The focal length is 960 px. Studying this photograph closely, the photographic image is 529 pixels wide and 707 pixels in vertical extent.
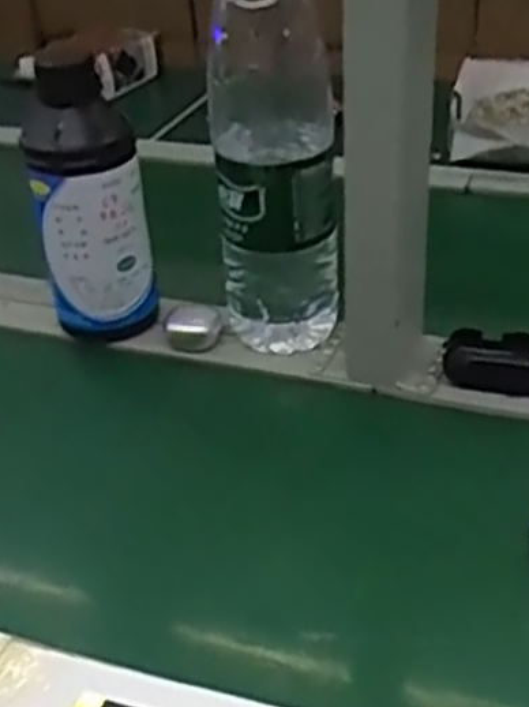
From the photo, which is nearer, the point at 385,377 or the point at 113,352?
the point at 385,377

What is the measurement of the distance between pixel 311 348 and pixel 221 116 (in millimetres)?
199

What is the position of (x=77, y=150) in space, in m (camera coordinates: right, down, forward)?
(-0.137, -0.147, 0.718)

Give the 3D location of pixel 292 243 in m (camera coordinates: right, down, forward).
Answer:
(0.021, -0.080, 0.711)

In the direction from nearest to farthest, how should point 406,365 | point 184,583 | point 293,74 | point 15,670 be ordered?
point 15,670 < point 293,74 < point 406,365 < point 184,583

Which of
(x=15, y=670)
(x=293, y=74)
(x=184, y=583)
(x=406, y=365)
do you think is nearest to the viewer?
(x=15, y=670)

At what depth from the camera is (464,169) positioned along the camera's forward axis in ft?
3.431

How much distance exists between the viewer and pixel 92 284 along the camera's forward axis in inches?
30.20

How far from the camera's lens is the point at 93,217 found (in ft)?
2.434

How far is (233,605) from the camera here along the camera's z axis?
0.823 meters

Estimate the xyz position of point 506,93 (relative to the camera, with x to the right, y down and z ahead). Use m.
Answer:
(0.285, -0.303, 1.154)

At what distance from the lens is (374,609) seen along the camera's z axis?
815mm

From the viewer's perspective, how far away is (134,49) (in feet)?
4.305

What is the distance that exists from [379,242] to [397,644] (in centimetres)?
35.8

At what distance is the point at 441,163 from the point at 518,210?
99mm

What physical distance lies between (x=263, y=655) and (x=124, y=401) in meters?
0.249

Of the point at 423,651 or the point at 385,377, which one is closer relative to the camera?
the point at 385,377

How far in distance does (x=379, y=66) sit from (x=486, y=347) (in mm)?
243

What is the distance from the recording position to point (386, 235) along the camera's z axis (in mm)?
661

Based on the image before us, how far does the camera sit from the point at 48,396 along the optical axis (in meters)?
0.796

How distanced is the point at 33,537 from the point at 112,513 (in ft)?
0.223

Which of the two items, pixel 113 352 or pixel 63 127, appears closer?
pixel 63 127

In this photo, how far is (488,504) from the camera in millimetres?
800
